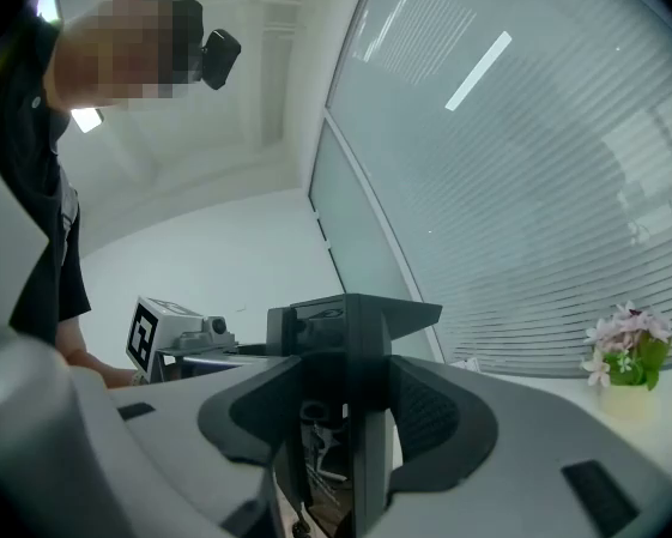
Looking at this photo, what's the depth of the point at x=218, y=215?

approximately 1.65 m

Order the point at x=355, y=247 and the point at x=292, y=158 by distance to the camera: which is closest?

the point at x=355, y=247

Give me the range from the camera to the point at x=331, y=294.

approximately 1.66 m

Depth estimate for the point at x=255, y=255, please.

approximately 1.62 m

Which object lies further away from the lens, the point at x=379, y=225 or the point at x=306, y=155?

the point at x=306, y=155

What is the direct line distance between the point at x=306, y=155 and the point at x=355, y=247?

approximately 1.09 m

